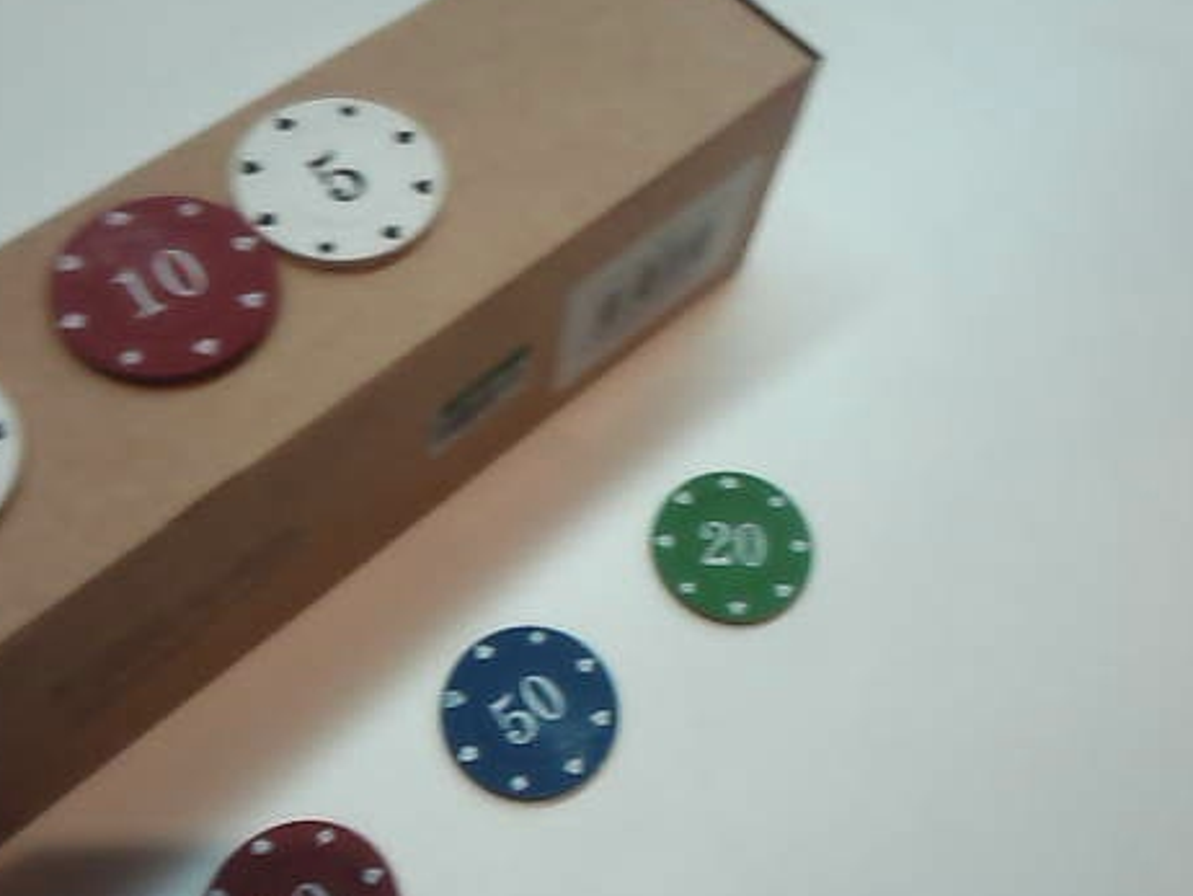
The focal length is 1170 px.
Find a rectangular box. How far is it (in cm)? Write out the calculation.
Position in the image: (605, 96)
Edge pixels: (15, 240), (303, 605)
Size in pixels = √((303 - 15)² + (605 - 240)²) = 465 px
True size ≈ 8.7 cm
Depth = focal length × true size / size in pixels = 1170 × 8.7 / 465 = 21.9 cm
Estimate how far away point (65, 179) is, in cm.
29.3
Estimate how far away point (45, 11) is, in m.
0.314
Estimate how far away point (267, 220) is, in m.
0.214
